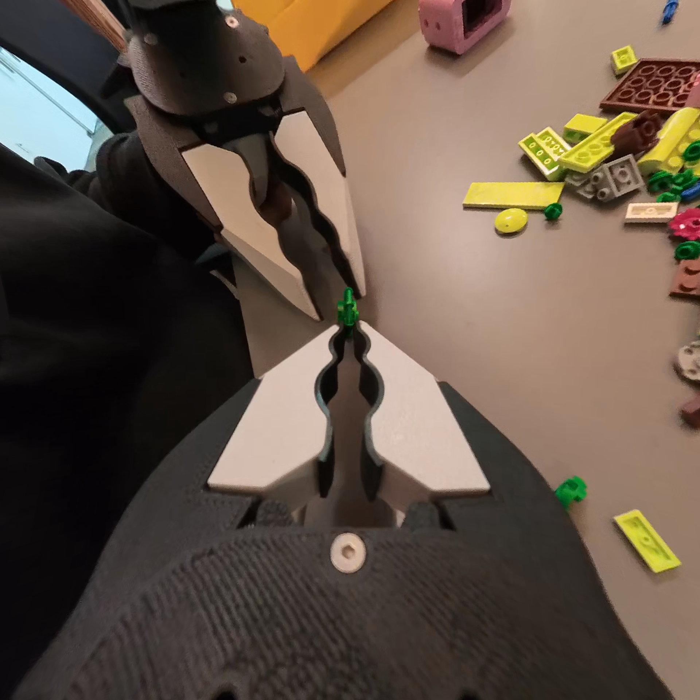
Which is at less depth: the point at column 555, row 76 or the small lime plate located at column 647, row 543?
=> The small lime plate located at column 647, row 543.
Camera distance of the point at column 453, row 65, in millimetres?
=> 231 millimetres.
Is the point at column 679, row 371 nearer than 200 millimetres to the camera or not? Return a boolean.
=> True
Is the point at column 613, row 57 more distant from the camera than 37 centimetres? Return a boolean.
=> False
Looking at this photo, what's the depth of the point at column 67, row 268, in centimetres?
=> 19.1 centimetres.
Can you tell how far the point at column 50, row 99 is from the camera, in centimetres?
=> 323.3 centimetres.
